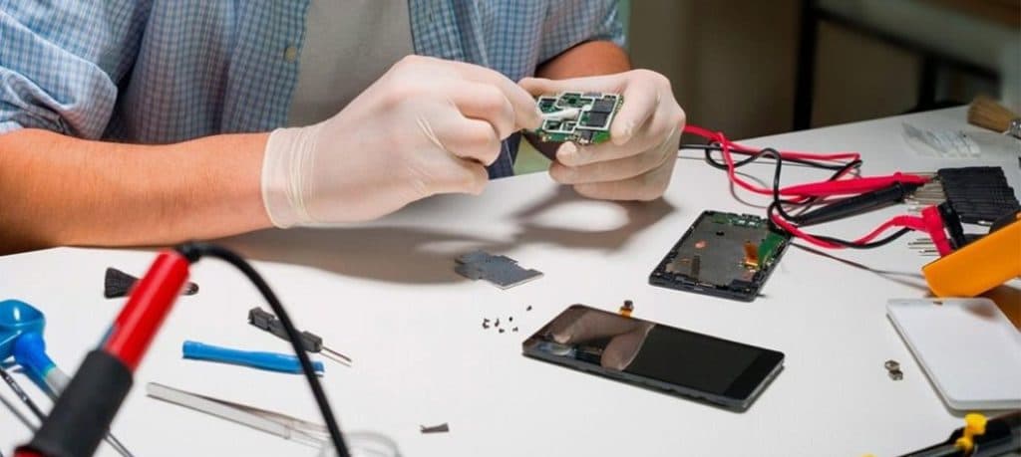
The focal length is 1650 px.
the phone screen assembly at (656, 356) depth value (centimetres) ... 86.5
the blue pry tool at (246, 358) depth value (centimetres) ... 86.3
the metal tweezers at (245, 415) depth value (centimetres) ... 81.8
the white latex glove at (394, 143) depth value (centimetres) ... 95.3
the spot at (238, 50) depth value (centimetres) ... 115.4
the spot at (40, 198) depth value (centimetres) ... 100.0
